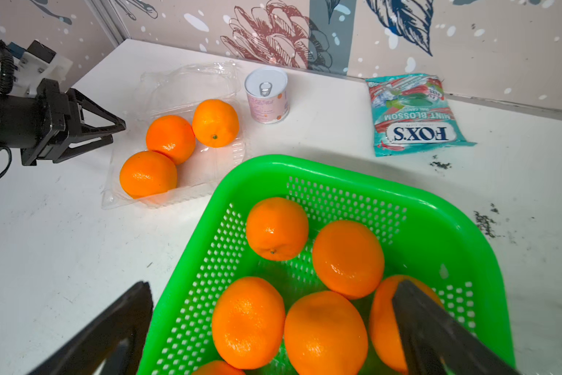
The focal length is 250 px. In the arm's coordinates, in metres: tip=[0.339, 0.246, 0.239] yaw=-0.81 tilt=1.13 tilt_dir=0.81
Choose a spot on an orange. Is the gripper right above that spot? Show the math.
Orange: at (346, 255)
Where the gripper would land: (294, 331)
Error right in the image: about 0.057 m
Error up in the image: about 0.060 m
Image right, in the arm's axes = (cos(yaw), sin(yaw)) = (cos(-0.81), sin(-0.81)) = (0.689, -0.724)
Image up, in the arm's axes = (-sin(yaw), cos(yaw)) = (0.724, 0.689)
Move = error right * image right + error up * image up = 0.057 * (0.689, -0.724) + 0.060 * (0.724, 0.689) = (0.083, 0.000) m
Goal = tip + move = (0.339, 0.246) + (0.083, 0.000) = (0.422, 0.246) m
Distance to move = sqrt(0.083^2 + 0.000^2) = 0.083 m
Lined up (within 0.02 m)? 0.083 >= 0.02, so no
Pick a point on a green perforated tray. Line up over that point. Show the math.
Green perforated tray: at (437, 249)
Where the gripper would land: (294, 331)
Error right in the image: about 0.147 m
Error up in the image: about 0.063 m
Image right, in the arm's axes = (cos(yaw), sin(yaw)) = (cos(-0.81), sin(-0.81)) = (0.689, -0.724)
Image up, in the arm's axes = (-sin(yaw), cos(yaw)) = (0.724, 0.689)
Move = error right * image right + error up * image up = 0.147 * (0.689, -0.724) + 0.063 * (0.724, 0.689) = (0.147, -0.063) m
Goal = tip + move = (0.339, 0.246) + (0.147, -0.063) = (0.486, 0.183) m
Distance to move = sqrt(0.147^2 + (-0.063)^2) = 0.160 m
Lined up before moving (within 0.02 m)? 0.160 >= 0.02, so no
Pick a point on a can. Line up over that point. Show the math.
Can: at (266, 82)
Where the gripper would land: (294, 331)
Error right in the image: about -0.031 m
Error up in the image: about 0.327 m
Image right, in the arm's axes = (cos(yaw), sin(yaw)) = (cos(-0.81), sin(-0.81)) = (0.689, -0.724)
Image up, in the arm's axes = (-sin(yaw), cos(yaw)) = (0.724, 0.689)
Move = error right * image right + error up * image up = -0.031 * (0.689, -0.724) + 0.327 * (0.724, 0.689) = (0.215, 0.248) m
Goal = tip + move = (0.339, 0.246) + (0.215, 0.248) = (0.554, 0.494) m
Distance to move = sqrt(0.215^2 + 0.248^2) = 0.328 m
Lined up before moving (within 0.02 m)? 0.328 >= 0.02, so no
